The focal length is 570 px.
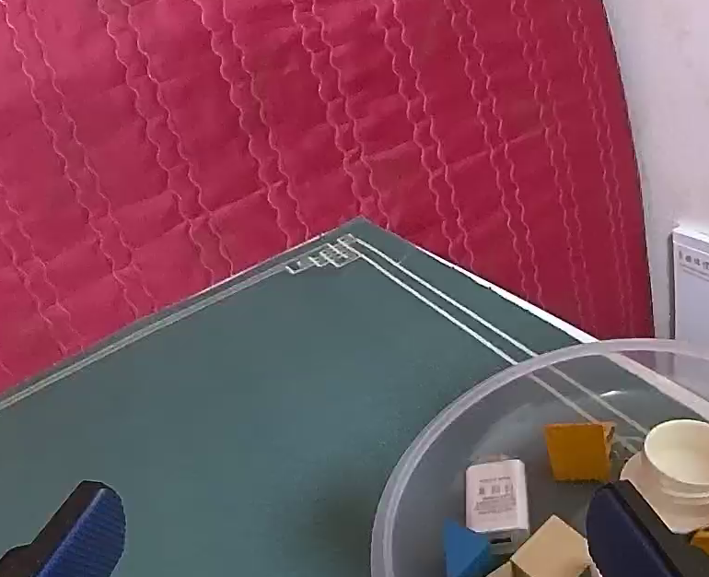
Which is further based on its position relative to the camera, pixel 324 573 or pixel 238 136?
pixel 238 136

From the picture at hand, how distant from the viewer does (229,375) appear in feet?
1.499

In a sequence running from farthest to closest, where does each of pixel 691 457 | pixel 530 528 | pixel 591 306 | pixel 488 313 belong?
pixel 591 306
pixel 488 313
pixel 530 528
pixel 691 457

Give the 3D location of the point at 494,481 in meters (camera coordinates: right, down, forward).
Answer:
(0.066, 0.090, 0.251)

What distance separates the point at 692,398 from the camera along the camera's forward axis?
280 mm

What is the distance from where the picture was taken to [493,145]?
731 mm

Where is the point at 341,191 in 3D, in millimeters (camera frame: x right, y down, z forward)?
(-16, -116, 676)

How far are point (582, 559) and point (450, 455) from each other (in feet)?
0.304

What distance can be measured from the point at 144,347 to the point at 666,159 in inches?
32.04

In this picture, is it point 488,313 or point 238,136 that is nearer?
point 488,313

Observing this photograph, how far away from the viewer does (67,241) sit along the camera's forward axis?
57.0cm

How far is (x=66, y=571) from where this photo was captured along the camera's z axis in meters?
0.078

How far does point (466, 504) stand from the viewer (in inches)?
9.76

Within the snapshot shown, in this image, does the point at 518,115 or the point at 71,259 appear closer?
the point at 71,259

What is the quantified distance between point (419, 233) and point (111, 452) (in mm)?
462

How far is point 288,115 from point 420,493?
1.592 feet

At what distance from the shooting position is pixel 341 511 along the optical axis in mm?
296

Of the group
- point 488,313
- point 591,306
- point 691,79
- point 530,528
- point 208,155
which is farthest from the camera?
point 591,306

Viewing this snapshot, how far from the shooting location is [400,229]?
712 millimetres

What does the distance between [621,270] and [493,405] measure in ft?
2.369

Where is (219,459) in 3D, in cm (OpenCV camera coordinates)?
(-9.1, 11.4, 36.4)

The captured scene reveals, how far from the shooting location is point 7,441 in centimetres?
46.5

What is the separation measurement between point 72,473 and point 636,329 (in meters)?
0.947
